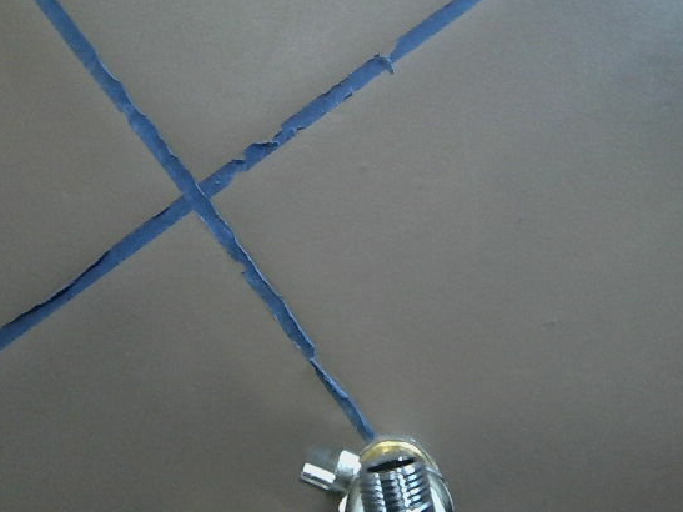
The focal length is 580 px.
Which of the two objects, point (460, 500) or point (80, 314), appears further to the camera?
point (80, 314)

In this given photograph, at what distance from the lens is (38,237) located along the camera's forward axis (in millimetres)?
310

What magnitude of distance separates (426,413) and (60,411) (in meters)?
0.185

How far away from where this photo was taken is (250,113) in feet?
1.037

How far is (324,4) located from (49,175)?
17.5cm

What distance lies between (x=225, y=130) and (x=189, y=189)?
0.037 meters

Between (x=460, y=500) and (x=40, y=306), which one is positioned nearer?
(x=460, y=500)

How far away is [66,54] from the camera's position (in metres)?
0.325

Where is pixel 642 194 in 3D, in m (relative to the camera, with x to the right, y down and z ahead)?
(0.160, -0.033, 0.302)

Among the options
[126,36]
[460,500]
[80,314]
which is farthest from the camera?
[126,36]

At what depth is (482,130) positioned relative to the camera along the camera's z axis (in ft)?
1.018

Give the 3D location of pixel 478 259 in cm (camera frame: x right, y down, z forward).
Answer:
(7.2, 0.2, 29.9)

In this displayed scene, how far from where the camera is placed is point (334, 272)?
0.988 feet

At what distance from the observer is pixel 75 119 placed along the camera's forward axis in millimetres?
319

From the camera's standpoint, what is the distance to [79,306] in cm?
30.3

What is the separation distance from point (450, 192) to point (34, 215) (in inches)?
8.67

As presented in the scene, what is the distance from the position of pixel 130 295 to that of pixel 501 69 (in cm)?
23.2

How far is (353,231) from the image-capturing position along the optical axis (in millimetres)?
304

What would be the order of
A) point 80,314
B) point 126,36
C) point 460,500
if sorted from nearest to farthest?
point 460,500
point 80,314
point 126,36

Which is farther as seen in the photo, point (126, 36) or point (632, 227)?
point (126, 36)

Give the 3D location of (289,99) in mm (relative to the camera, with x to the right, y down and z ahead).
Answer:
(-28, -85, 317)

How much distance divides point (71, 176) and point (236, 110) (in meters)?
0.094

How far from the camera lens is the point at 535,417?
286 mm
